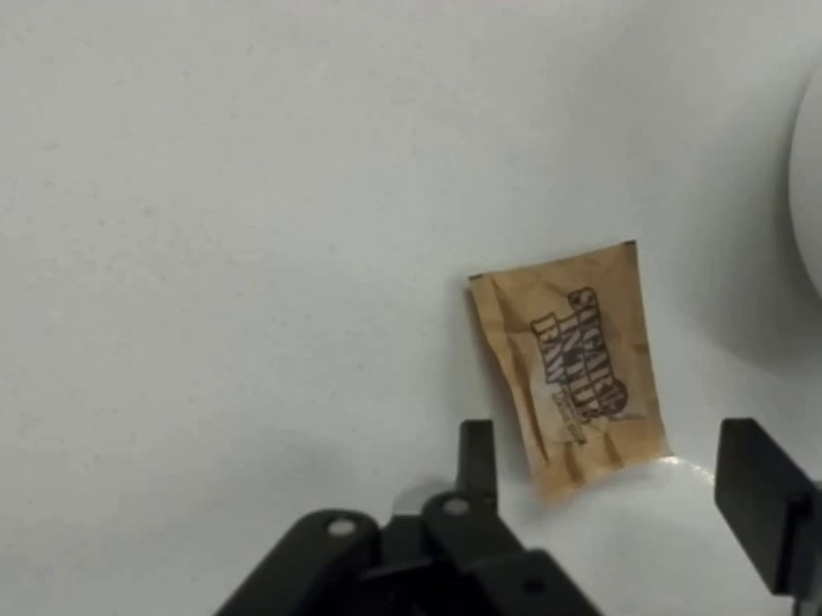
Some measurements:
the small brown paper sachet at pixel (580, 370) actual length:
0.062 m
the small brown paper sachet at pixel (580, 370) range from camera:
0.200 m
